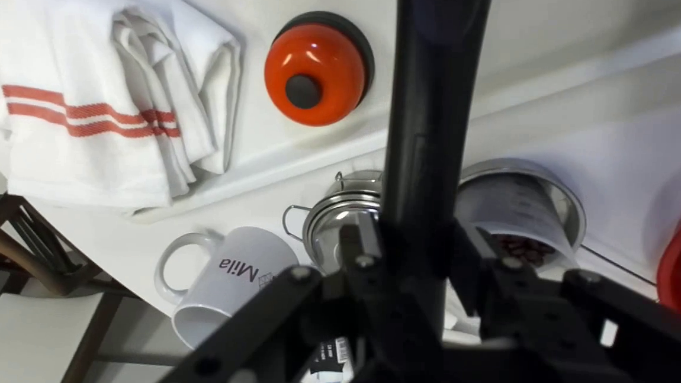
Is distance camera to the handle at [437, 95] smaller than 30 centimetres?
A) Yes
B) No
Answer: A
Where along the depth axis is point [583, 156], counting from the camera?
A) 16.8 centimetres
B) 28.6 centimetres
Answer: B
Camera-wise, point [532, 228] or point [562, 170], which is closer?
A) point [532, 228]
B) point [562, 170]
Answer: A
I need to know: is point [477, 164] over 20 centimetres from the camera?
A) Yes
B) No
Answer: A
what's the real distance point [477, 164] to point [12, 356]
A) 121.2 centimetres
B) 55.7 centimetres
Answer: A
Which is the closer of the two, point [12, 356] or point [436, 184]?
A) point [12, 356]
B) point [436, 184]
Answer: B
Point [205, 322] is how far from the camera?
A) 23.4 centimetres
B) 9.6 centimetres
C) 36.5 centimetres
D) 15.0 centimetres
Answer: C
